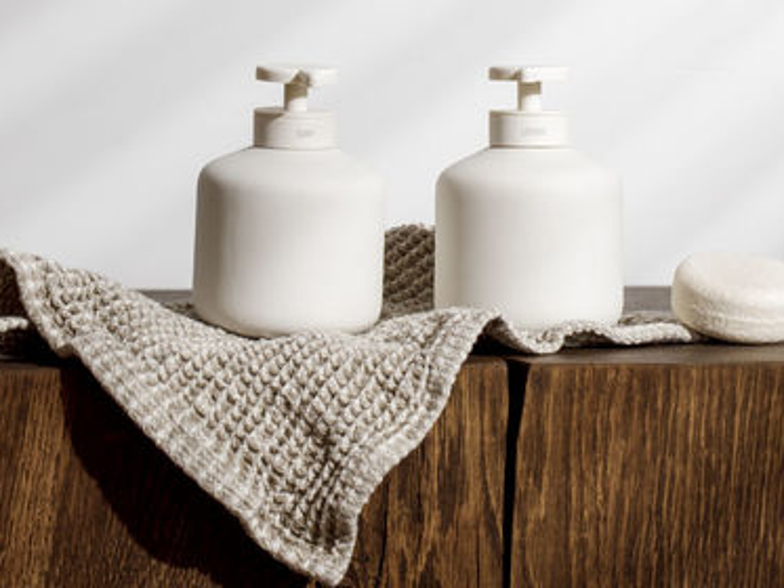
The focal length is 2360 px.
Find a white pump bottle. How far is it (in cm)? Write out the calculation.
Position in the image: (289, 223)
Opposite edges: (284, 332), (297, 66)
Size in pixels = √((297 - 284)² + (332 - 66)²) = 266 px
Physical size ≈ 15.0 cm
Depth = focal length · physical size / size in pixels = 2360 · 15.0 / 266 = 133.1 cm
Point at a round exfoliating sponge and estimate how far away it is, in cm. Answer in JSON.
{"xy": [740, 297], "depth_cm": 135.3}
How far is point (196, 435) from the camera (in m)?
1.243
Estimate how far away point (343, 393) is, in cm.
126.1
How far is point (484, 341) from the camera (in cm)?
133.5
